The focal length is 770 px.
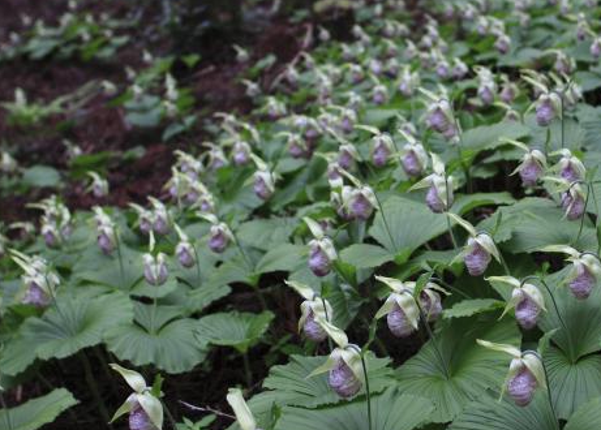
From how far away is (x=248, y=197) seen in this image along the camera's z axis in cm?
460

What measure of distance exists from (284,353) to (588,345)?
1.40 m

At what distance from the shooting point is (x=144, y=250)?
437 centimetres

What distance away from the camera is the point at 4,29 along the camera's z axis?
14.3 metres

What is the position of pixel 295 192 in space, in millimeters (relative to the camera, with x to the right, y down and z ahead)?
(-29, -130, 4504)

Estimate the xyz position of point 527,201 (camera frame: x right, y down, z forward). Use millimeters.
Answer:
(965, -57, 3250)

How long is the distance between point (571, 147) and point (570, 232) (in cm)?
94

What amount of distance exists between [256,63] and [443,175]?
5881 millimetres

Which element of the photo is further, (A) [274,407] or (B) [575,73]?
(B) [575,73]

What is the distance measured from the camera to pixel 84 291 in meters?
3.92

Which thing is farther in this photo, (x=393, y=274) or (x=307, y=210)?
(x=307, y=210)

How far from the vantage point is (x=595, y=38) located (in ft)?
16.5

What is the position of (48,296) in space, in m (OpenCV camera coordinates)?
(-1.15, 0.38, 3.54)

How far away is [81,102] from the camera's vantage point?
9434 mm

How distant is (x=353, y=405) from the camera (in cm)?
235

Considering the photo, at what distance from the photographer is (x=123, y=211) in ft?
18.9

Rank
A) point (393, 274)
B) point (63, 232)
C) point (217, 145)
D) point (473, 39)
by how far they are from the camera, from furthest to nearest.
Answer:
point (473, 39) > point (217, 145) > point (63, 232) > point (393, 274)

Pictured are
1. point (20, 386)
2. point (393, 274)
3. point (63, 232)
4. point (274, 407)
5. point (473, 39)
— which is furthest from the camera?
point (473, 39)

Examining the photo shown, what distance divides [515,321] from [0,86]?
10.2 meters

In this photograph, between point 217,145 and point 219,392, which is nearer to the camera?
point 219,392

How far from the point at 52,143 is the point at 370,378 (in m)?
6.72

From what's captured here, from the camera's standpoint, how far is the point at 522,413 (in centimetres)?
226

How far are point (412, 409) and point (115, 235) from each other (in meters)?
2.28
